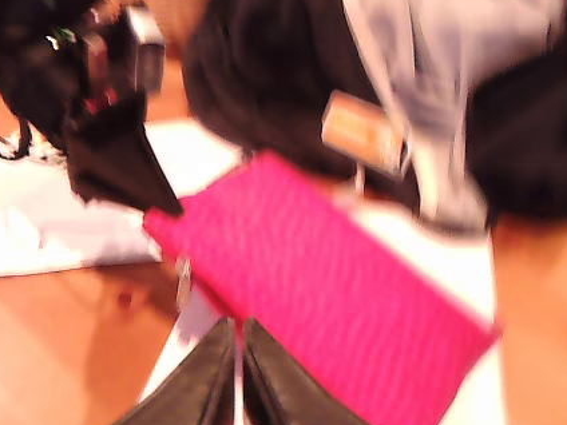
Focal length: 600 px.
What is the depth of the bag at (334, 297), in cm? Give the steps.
Actual span ≈ 20.2 cm
Opposite edges: (198, 194), (457, 390)
Span in pixels = √((457 − 198)² + (390 − 194)²) = 325 px
Depth = focal length × actual span ÷ span in pixels = 600 × 20.2 ÷ 325 = 37.3 cm
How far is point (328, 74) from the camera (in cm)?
61.3
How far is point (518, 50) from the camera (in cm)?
51.3
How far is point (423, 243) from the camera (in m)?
0.478
